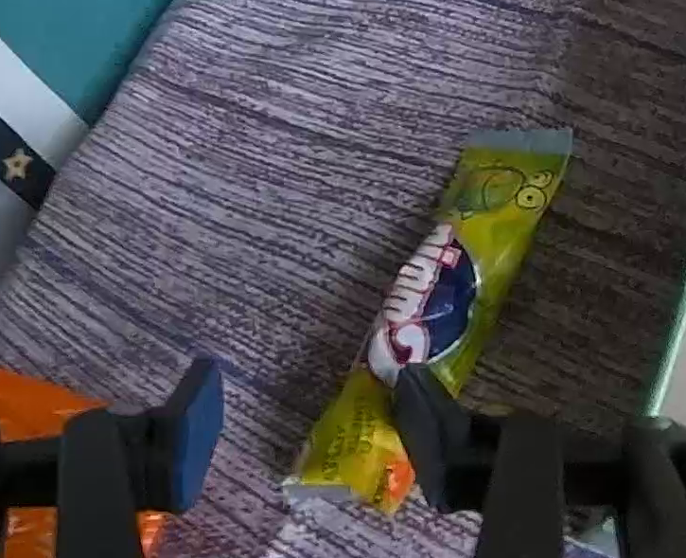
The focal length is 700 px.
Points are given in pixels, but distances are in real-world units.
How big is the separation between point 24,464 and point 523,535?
0.065m

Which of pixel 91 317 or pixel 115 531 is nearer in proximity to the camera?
pixel 115 531

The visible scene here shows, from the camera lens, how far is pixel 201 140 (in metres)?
0.255

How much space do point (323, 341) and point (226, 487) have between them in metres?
0.051

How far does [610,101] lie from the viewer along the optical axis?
8.44 inches

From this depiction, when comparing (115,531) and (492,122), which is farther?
(492,122)

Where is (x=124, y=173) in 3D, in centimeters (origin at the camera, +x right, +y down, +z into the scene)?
(-8.4, -3.9, 25.7)

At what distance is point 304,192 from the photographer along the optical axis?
0.760ft

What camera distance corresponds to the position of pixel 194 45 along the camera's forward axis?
0.911 ft

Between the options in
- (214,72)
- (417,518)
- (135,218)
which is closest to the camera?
(417,518)

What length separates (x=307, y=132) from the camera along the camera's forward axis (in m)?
0.243

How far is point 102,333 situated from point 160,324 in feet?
0.074

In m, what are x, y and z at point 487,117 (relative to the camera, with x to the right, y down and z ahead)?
(0.048, -0.053, 0.224)

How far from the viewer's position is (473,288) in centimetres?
18.4

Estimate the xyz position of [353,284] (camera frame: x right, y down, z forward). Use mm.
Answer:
(3, 2, 212)

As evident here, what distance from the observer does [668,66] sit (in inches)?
8.40

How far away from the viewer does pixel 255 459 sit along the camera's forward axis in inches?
7.70

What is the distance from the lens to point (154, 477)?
0.094 metres

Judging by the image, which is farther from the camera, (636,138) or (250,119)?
(250,119)

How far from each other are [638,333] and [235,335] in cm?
11.9

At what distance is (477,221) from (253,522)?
4.11 inches

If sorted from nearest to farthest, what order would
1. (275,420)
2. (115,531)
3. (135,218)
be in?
(115,531), (275,420), (135,218)

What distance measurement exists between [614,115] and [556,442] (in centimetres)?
15.8
